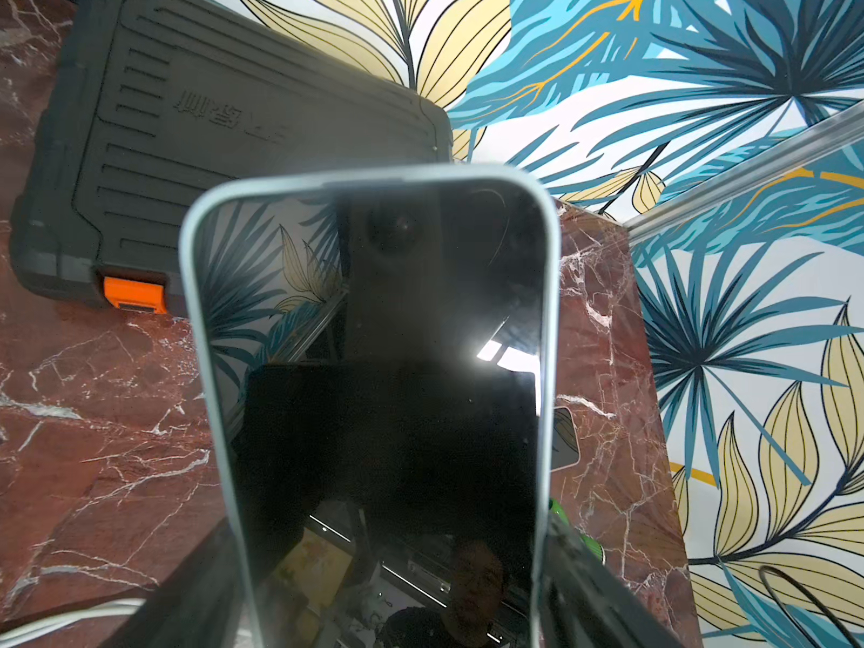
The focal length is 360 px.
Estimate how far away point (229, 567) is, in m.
0.082
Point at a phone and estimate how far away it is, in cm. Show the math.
Position in the image: (314, 356)
Endpoints: (207, 406), (552, 406)
Size in the image = 552 - 207 = 345 px
Real size ~ 7.4 cm
Distance = focal length * real size / size in the image = 360 * 7.4 / 345 = 7.7 cm
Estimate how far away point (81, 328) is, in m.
0.299
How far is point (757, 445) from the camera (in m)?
0.559
